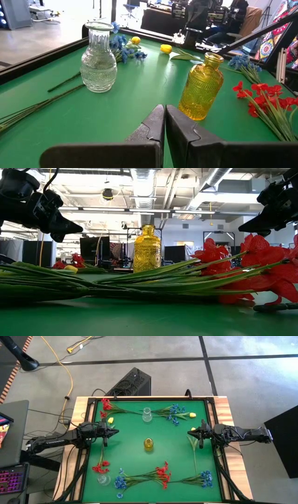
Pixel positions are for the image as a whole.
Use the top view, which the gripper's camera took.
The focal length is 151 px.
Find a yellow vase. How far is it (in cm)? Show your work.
Location: (200, 88)
Edge pixels: (187, 78), (217, 93)
Span in pixels = √((217 − 187)² + (93 − 78)²) = 34 px
Real span ≈ 6.2 cm
Distance = focal length × real span ÷ span in pixels = 151 × 6.2 ÷ 34 = 27.5 cm
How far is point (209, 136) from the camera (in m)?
0.061
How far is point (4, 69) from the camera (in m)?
0.298
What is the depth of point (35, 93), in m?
0.283
